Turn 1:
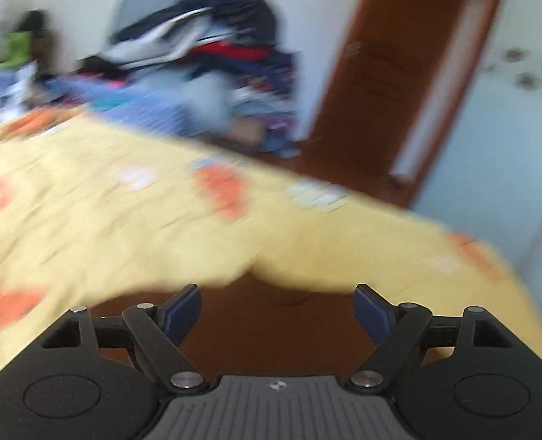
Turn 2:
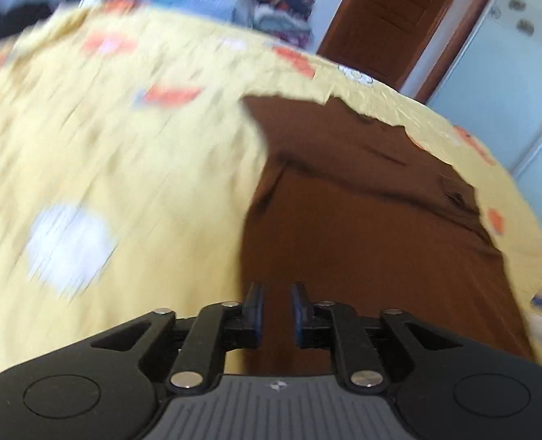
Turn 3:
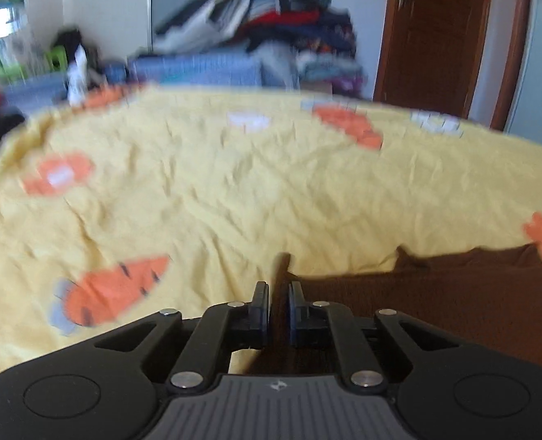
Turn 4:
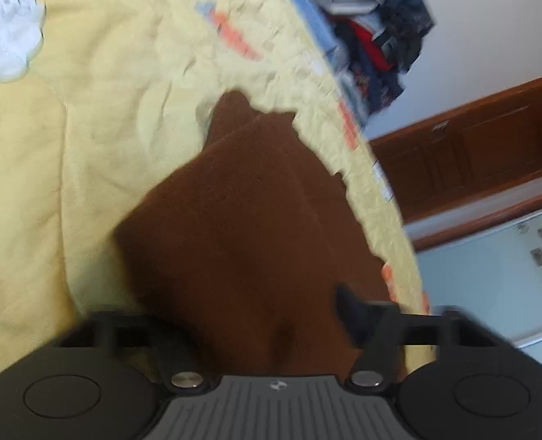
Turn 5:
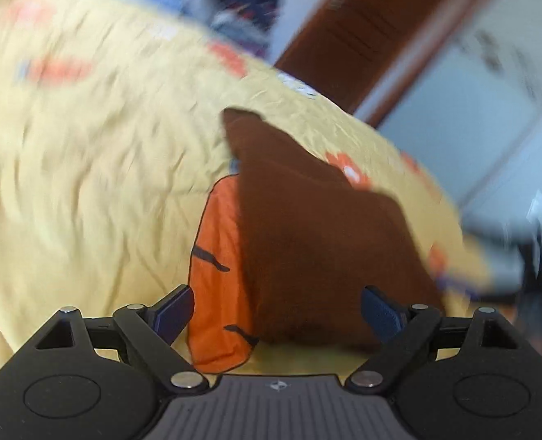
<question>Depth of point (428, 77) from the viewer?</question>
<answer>4.4 ft</answer>
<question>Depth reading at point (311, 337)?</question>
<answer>0.6 ft</answer>
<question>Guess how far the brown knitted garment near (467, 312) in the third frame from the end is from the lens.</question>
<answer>0.5 ft</answer>
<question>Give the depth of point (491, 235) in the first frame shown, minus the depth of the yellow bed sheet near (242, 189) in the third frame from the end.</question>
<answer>2.2 ft</answer>
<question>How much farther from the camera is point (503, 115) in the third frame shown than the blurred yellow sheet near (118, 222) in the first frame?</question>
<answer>2.5 ft</answer>
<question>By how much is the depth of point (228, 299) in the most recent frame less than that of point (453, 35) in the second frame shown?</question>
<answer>3.4 ft</answer>
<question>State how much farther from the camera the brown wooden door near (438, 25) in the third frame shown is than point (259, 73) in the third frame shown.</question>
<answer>3.2 ft</answer>
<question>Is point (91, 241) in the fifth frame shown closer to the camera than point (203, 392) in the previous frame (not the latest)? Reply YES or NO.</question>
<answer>NO</answer>
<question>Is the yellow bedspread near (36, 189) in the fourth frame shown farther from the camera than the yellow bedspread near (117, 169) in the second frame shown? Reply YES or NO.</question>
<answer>NO</answer>
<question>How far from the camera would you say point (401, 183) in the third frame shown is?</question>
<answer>1.0 ft</answer>
